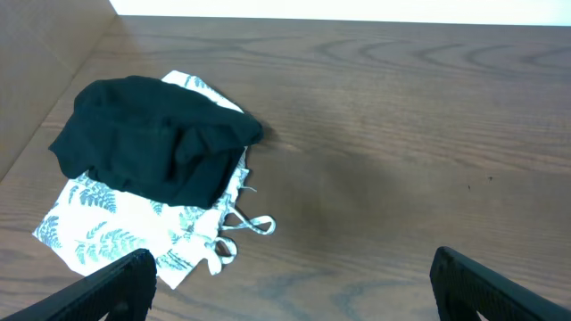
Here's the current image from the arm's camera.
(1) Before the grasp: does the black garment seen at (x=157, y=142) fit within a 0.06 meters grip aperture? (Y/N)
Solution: N
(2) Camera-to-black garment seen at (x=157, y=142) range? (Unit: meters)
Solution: 0.337 meters
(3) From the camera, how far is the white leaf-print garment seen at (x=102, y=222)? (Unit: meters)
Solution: 0.366 meters
